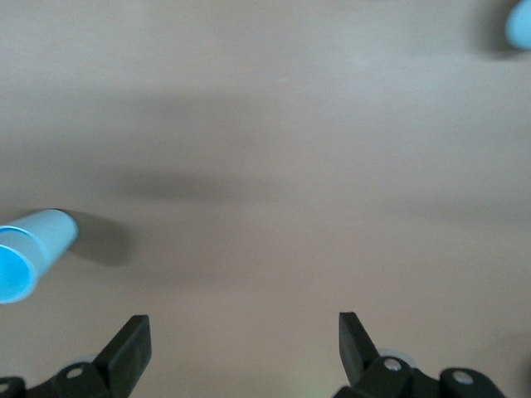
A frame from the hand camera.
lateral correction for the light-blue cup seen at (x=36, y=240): left
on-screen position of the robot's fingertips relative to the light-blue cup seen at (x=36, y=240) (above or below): below
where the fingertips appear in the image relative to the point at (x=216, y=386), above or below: above
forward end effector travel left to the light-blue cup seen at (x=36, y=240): 8.8 in
